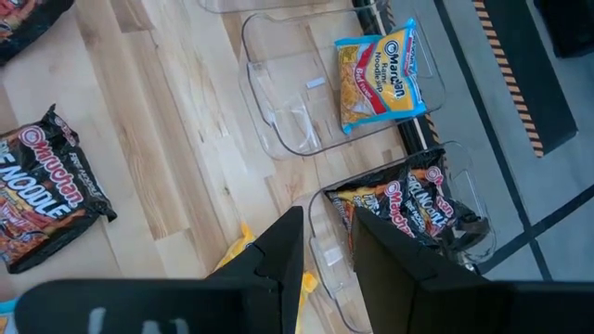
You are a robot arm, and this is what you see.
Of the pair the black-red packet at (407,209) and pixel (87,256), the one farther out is the black-red packet at (407,209).
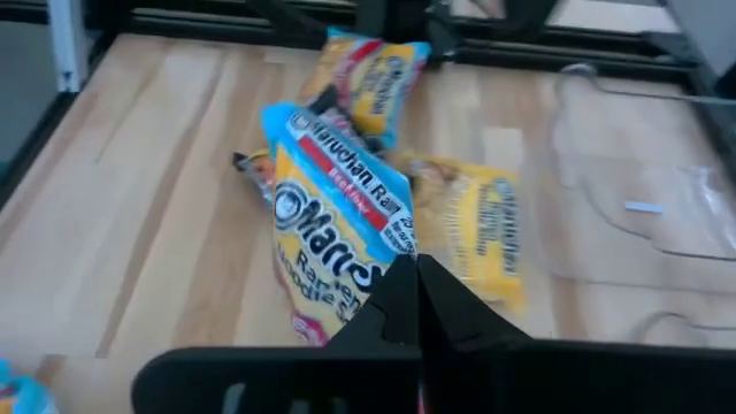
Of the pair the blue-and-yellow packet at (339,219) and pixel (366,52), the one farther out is pixel (366,52).
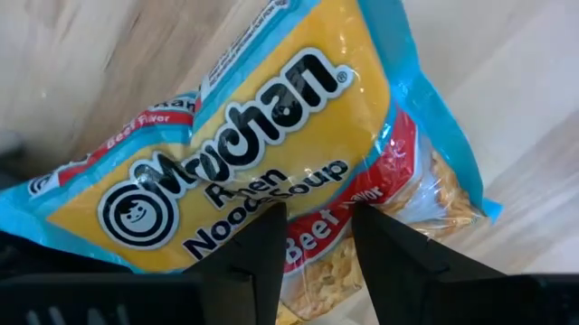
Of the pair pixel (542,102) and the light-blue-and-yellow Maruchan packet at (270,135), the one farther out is pixel (542,102).
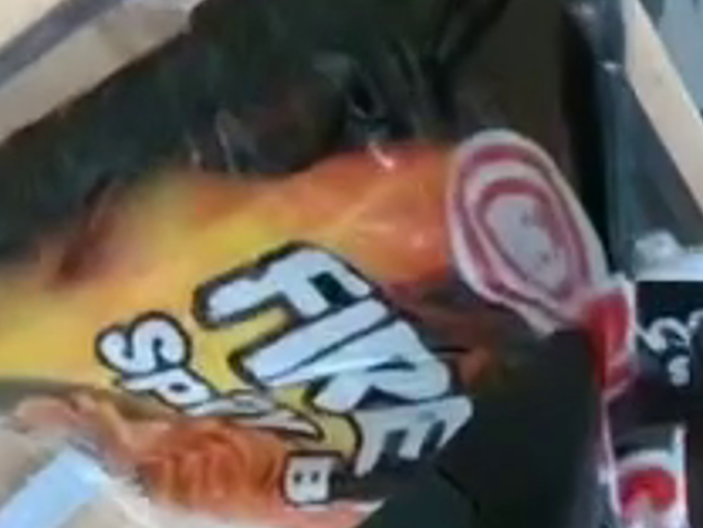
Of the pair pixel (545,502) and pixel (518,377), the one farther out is pixel (518,377).
